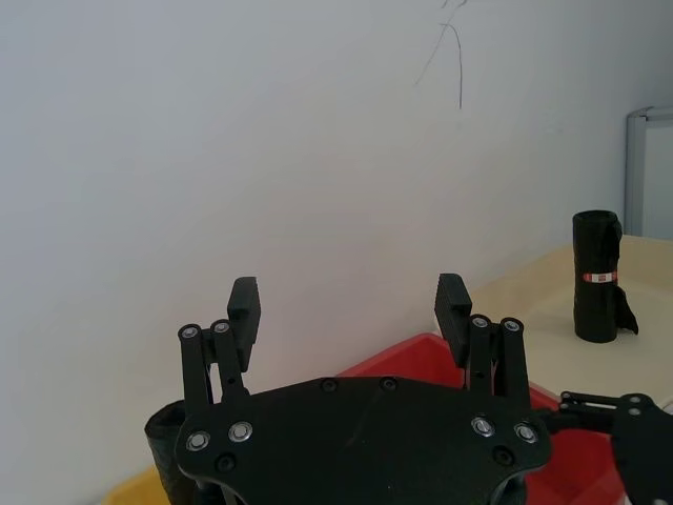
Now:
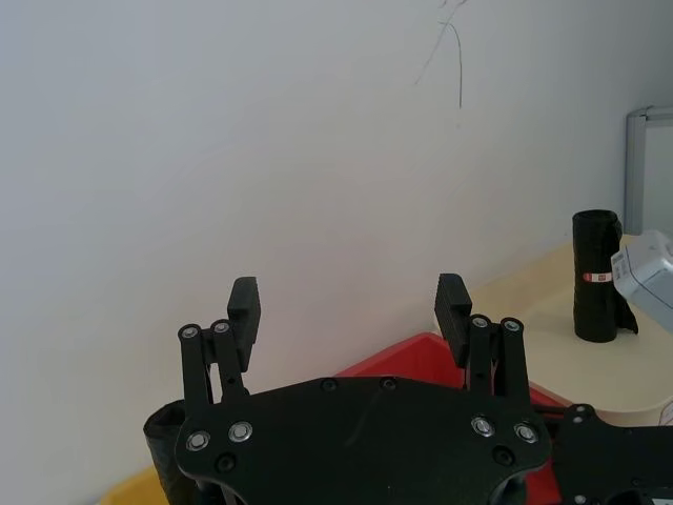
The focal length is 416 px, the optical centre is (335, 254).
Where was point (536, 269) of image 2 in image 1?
[537, 270]
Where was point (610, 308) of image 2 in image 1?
[610, 309]
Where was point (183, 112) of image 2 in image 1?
[184, 112]
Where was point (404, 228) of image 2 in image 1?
[404, 229]
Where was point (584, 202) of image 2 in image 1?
[584, 203]
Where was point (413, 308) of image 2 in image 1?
[414, 308]
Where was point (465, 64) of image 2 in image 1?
[465, 65]
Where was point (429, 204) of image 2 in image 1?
[429, 204]
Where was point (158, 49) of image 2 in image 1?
[159, 50]
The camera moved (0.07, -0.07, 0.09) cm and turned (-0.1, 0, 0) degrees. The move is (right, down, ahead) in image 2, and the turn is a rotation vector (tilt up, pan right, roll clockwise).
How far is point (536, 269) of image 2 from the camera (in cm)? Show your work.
In image 1: (537, 270)
Lens distortion: small
Without the rotation = (537, 270) rotated by (0.1, 0, 0) degrees = (537, 269)
Disparity in x = 537 - 536 = 1 px, too small to triangulate
Estimated depth ≈ 62.4 cm
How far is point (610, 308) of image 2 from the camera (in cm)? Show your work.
In image 1: (610, 309)
Lens distortion: small
Without the rotation = (610, 309) rotated by (0.1, 0, 0) degrees = (610, 308)
Disparity in x = 610 - 610 = 0 px, too small to triangulate
Estimated depth ≈ 51.5 cm
